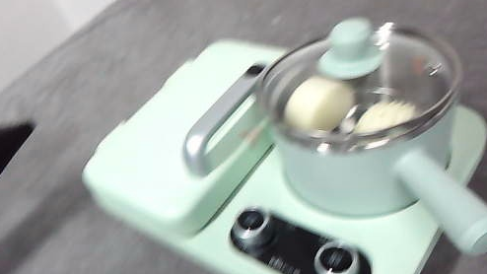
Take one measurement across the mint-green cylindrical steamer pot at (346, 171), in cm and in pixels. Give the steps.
True span ≈ 13.8 cm
Opposite edges: (284, 171), (452, 126)
Apparent span = √((452 − 284)² + (171 − 126)²) = 174 px
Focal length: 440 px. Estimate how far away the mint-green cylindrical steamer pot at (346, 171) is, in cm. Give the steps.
Depth = focal length × true span ÷ apparent span = 440 × 13.8 ÷ 174 = 34.9 cm
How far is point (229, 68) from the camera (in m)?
0.522
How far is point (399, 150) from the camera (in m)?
0.324
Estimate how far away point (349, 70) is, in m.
0.342
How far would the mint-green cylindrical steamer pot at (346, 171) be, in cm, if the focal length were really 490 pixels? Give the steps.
Depth = focal length × true span ÷ apparent span = 490 × 13.8 ÷ 174 = 38.9 cm
